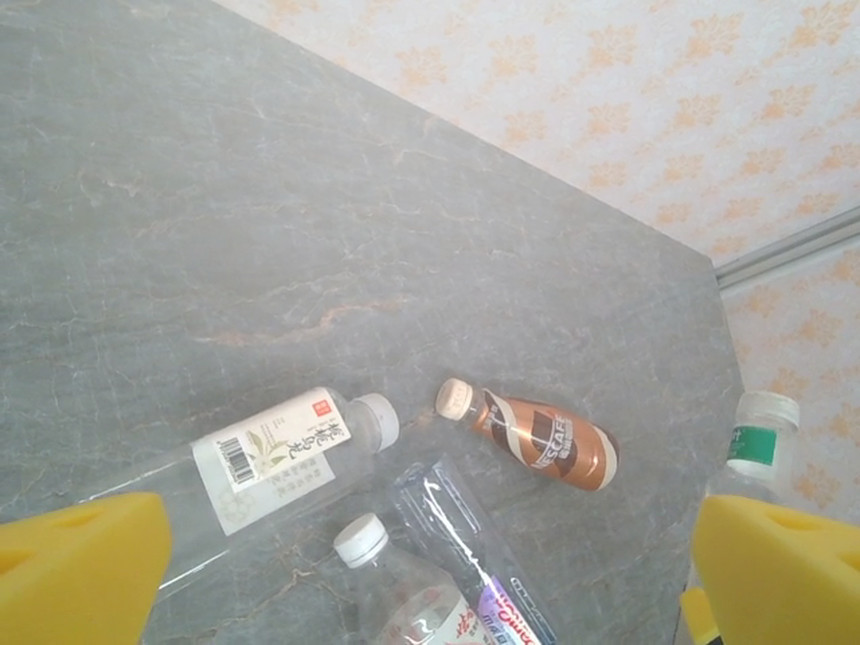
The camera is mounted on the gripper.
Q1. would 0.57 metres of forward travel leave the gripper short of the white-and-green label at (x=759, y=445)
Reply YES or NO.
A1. NO

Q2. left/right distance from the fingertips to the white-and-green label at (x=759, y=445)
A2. right: 0.244 metres

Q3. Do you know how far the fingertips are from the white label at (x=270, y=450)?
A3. 0.234 metres

